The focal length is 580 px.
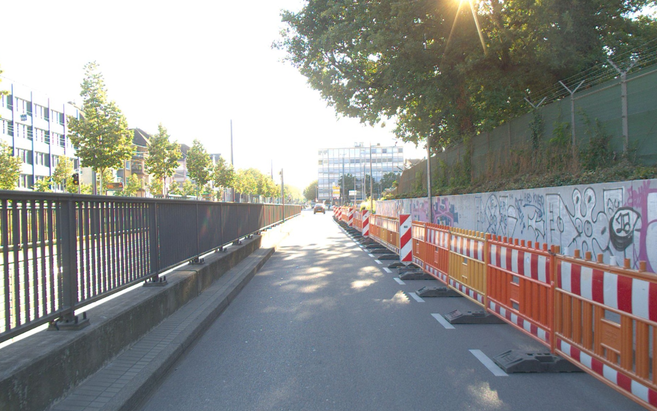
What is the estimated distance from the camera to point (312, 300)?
9341mm

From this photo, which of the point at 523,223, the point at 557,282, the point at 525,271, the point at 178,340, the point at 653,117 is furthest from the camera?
the point at 523,223

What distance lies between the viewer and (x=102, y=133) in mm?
22958

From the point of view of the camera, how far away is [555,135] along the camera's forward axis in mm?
15939

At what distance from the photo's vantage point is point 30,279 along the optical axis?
157 inches

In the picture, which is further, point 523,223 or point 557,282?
point 523,223

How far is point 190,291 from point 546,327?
463cm

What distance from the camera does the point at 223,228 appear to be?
39.7 ft

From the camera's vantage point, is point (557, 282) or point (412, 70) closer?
point (557, 282)

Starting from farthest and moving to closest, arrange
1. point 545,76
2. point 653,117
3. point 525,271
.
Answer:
point 545,76 > point 653,117 > point 525,271

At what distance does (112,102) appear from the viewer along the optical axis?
77.6ft

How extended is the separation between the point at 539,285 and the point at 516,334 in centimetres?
110

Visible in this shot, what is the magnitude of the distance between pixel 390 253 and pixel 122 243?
1288 centimetres

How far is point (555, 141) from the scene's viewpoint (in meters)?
15.8

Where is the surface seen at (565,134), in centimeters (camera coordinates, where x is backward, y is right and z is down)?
(-1530, 626, -179)

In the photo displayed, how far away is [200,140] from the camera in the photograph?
43.3 metres

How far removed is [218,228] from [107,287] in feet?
20.0

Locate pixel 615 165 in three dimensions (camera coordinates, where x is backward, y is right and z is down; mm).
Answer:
(-12421, 6152, -818)

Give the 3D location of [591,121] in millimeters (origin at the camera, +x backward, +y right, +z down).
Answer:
(-13851, 6294, -1922)

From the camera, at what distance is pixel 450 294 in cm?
969

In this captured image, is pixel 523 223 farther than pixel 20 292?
Yes

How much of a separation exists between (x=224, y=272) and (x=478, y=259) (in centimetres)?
498

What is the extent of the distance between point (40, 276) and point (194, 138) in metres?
40.2
